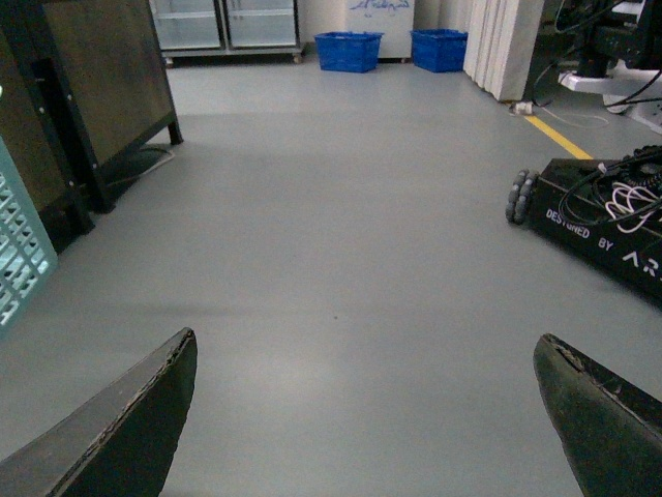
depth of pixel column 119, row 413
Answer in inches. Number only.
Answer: 2.7
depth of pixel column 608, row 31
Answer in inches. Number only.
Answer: 44.5
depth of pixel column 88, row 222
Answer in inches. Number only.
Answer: 46.1
